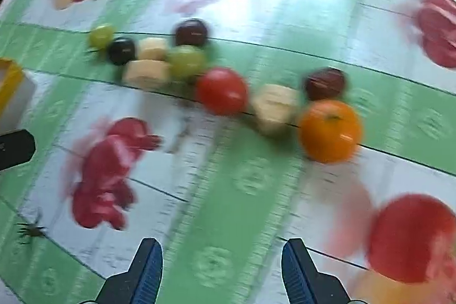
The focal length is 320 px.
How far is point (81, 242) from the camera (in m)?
0.209
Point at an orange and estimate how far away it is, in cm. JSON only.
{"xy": [328, 126], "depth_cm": 15.9}
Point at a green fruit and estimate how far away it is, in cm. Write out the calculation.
Position in the image: (186, 60)
Opposite edges: (169, 62), (206, 62)
Apparent size = 206 − 169 = 37 px
True size ≈ 2.7 cm
Depth = focal length × true size / apparent size = 320 × 2.7 / 37 = 23.4 cm
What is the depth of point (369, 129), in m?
0.181
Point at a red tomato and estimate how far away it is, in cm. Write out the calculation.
Position in the image: (220, 88)
Opposite edges: (195, 91), (248, 91)
Apparent size = 248 − 195 = 53 px
True size ≈ 3.3 cm
Depth = focal length × true size / apparent size = 320 × 3.3 / 53 = 19.9 cm
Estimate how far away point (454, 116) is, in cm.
16.6
